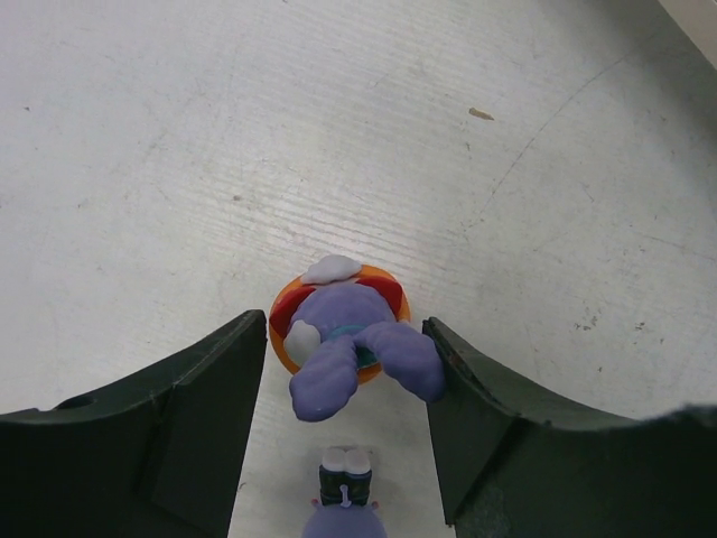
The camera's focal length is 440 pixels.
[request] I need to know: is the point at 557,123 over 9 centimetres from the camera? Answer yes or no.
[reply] Yes.
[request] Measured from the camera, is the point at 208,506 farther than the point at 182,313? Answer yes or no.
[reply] No.
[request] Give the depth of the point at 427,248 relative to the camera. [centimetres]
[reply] 21 centimetres.
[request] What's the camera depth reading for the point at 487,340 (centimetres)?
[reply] 21 centimetres.
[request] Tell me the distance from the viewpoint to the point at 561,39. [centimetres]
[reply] 21 centimetres.
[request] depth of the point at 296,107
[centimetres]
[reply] 21 centimetres.
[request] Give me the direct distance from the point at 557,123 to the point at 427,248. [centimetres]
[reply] 9 centimetres.
